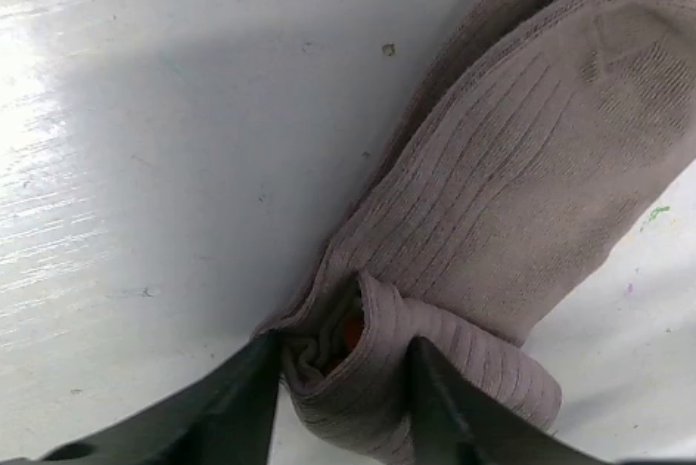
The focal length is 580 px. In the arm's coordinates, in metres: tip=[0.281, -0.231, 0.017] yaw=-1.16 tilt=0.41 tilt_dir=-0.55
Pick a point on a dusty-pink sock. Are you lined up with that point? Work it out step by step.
Dusty-pink sock: at (574, 142)
Where the gripper would land: (342, 346)
Error right in the picture ≈ 0.056 m
Error up in the picture ≈ 0.049 m
Picture right, in the arm's axes = (cos(yaw), sin(yaw)) = (cos(-1.16), sin(-1.16)) = (0.399, -0.917)
Picture up, in the arm's axes = (-sin(yaw), cos(yaw)) = (0.917, 0.399)
Move = error right * picture right + error up * picture up = 0.056 * (0.399, -0.917) + 0.049 * (0.917, 0.399) = (0.067, -0.032) m
Goal = tip + move = (0.281, -0.231) + (0.067, -0.032) = (0.348, -0.263) m
Length of the move = sqrt(0.067^2 + (-0.032)^2) = 0.074 m
Lined up (within 0.02 m)? 0.074 >= 0.02, so no
